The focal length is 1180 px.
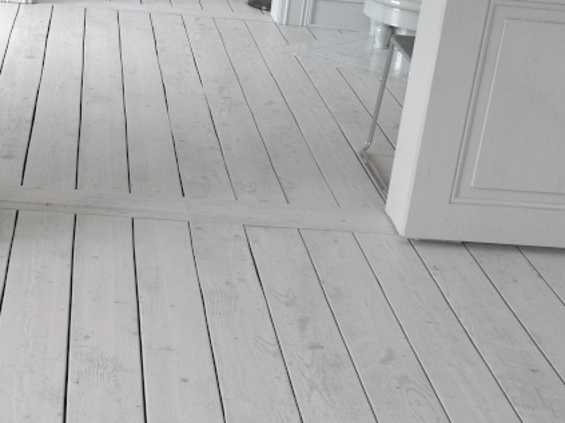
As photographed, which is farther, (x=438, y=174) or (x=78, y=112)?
(x=78, y=112)

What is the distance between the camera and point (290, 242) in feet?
11.8

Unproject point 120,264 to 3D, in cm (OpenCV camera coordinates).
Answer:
(-45, 15, 327)

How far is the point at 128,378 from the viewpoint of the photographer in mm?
2694

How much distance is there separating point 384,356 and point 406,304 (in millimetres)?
341

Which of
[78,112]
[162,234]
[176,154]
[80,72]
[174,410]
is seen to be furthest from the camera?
[80,72]

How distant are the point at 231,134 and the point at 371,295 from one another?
4.61 feet

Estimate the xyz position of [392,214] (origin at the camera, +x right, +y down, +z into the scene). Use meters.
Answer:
(0.35, 0.01, 3.87)

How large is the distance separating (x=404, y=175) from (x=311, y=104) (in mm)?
1386

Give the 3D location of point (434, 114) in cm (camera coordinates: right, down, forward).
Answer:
(44, -29, 355)

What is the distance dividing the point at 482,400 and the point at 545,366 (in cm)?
29

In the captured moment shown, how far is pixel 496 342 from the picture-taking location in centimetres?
313

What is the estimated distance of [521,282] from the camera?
11.6 feet

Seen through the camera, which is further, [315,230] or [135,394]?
[315,230]

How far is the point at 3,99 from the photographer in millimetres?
4608

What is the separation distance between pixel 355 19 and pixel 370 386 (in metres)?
4.07

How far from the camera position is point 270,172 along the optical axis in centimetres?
417

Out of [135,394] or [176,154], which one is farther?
[176,154]

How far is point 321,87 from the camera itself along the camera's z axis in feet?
17.6

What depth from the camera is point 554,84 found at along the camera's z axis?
141 inches

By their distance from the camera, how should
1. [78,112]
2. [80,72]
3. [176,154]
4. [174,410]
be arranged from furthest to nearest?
[80,72] → [78,112] → [176,154] → [174,410]

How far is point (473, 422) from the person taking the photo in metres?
2.72

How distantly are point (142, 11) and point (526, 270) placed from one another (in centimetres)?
342
